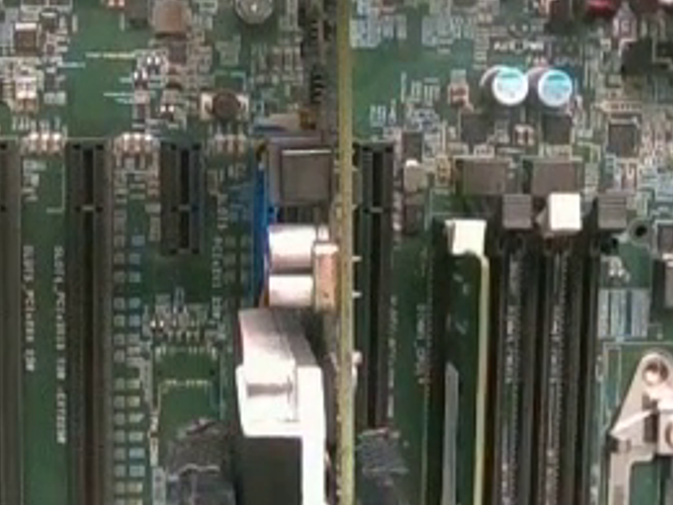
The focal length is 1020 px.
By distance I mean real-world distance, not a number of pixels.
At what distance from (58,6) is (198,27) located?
0.03m

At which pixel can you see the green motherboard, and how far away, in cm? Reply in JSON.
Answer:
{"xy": [102, 198], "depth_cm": 21.4}

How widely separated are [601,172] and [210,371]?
0.10 m

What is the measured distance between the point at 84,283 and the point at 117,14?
5.9cm

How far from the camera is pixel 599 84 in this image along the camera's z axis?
0.764 feet

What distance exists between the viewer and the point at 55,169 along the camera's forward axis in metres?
0.22

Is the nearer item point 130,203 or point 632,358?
point 130,203

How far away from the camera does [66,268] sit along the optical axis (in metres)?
0.22

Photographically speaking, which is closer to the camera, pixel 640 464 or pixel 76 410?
pixel 76 410

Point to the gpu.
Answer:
[293,431]

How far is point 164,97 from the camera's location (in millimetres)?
220

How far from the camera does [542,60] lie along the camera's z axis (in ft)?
0.76

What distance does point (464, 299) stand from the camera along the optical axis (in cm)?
21.4

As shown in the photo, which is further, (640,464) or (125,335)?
(640,464)

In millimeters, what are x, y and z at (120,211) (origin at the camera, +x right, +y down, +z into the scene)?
(-48, -9, 224)

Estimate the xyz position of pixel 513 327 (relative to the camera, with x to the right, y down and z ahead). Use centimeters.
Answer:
(3.9, 1.6, 23.7)

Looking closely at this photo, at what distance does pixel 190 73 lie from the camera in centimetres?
22.0

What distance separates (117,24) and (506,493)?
0.14 metres

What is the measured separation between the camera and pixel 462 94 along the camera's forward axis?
0.23m
